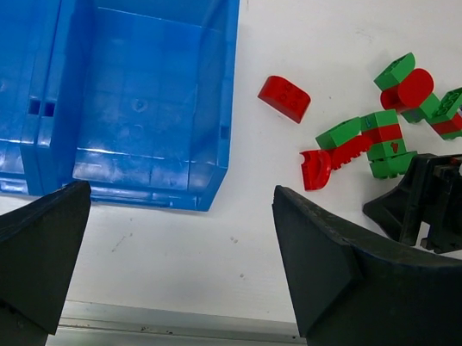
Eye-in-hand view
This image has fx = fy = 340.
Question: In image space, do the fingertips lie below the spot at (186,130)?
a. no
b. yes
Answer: b.

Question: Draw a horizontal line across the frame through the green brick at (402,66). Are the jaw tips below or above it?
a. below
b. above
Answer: a.

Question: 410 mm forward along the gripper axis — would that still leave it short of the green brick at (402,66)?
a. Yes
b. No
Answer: b.

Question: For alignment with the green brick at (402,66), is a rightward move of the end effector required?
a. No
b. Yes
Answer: b.

